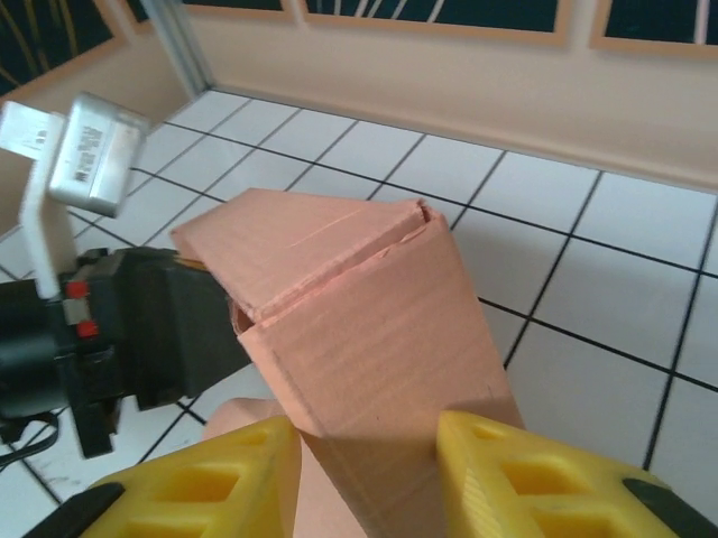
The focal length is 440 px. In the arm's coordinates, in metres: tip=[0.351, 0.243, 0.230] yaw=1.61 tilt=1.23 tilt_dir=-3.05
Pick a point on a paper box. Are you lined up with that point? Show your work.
Paper box: at (371, 325)
Going straight down, the gripper lands at: (368, 437)
Error right in the picture ≈ 0.005 m
Error up in the picture ≈ 0.009 m
Picture right, in the arm's axes = (cos(yaw), sin(yaw)) = (cos(1.61), sin(1.61)) = (-0.039, 0.999)
Picture up, in the arm's axes = (-sin(yaw), cos(yaw)) = (-0.999, -0.039)
Move = error right * picture right + error up * picture up = 0.005 * (-0.039, 0.999) + 0.009 * (-0.999, -0.039) = (-0.009, 0.005) m
Goal = tip + move = (0.351, 0.243) + (-0.009, 0.005) = (0.342, 0.248) m
Length of the move = sqrt((-0.009)^2 + 0.005^2) = 0.010 m
Lined up (within 0.02 m)? 0.010 < 0.02, so yes
